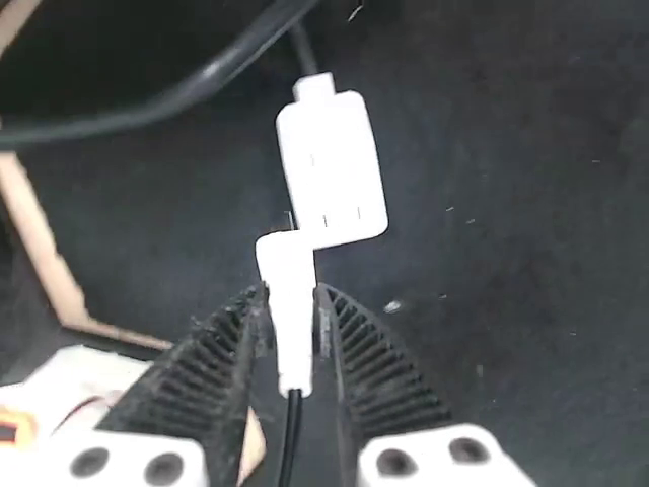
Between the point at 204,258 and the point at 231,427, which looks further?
the point at 204,258

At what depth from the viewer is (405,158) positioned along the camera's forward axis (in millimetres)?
173

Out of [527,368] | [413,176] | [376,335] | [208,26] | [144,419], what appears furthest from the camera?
[527,368]

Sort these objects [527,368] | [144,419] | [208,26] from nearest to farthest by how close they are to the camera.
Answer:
[144,419] → [208,26] → [527,368]

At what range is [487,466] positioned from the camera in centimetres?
7.3

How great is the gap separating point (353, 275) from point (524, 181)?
76 millimetres

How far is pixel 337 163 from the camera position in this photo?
14.7cm

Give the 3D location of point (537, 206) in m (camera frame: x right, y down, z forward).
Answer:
(0.087, -0.012, 0.183)

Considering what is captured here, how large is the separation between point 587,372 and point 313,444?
128 millimetres

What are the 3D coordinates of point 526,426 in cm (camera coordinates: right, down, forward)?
(9.7, 8.8, 21.6)

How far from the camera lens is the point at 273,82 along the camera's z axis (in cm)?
16.1

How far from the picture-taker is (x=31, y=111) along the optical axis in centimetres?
15.7

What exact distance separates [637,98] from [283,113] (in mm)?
134

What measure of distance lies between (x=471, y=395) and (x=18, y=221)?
197 mm

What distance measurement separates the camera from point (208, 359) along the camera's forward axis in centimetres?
9.8

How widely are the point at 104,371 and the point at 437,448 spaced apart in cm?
15.2

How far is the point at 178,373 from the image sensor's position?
0.093 meters

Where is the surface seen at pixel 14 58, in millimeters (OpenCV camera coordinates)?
(-100, -59, 151)

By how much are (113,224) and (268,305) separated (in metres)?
0.082

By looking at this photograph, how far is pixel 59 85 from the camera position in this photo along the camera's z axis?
155mm

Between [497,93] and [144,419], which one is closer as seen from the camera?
[144,419]

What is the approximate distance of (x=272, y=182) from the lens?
0.562 ft

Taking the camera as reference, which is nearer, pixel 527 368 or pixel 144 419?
pixel 144 419
